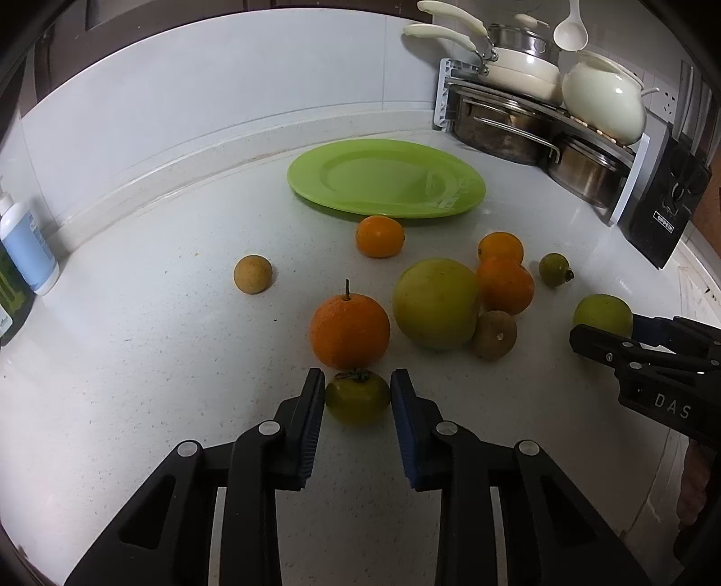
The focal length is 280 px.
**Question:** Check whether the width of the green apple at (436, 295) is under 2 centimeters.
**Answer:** nope

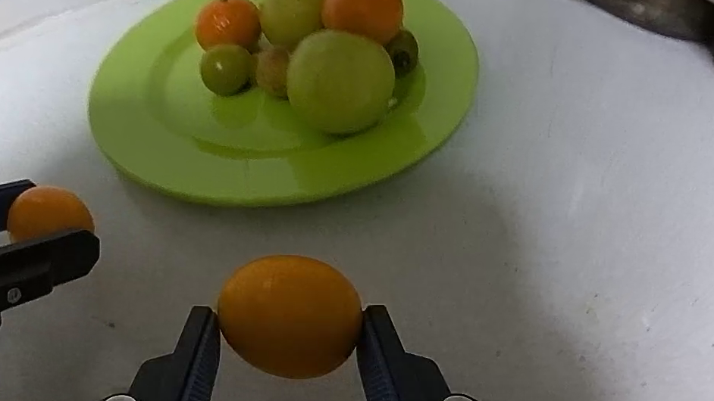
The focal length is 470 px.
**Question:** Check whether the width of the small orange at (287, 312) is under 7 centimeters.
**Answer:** yep

